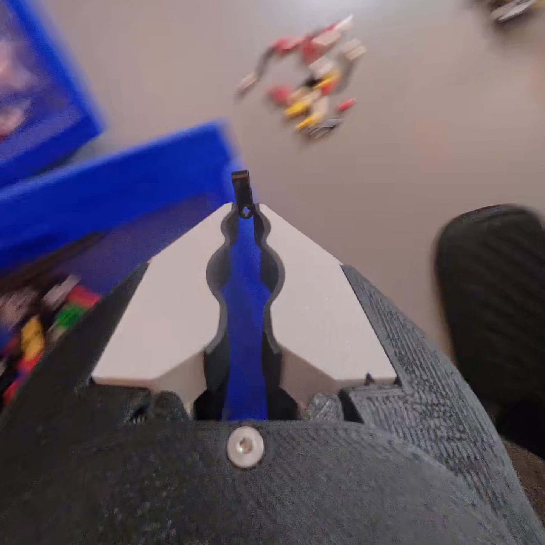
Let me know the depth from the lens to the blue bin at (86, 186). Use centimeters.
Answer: It's 15.3 centimeters away.
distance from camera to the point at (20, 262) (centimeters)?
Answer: Looks like 21.7 centimeters.
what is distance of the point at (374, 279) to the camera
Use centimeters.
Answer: About 29.9 centimeters.
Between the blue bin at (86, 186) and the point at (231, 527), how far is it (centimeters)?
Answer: Approximately 16.4 centimeters.
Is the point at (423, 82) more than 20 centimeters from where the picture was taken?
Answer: Yes.
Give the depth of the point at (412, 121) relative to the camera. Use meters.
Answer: About 0.295 meters from the camera.
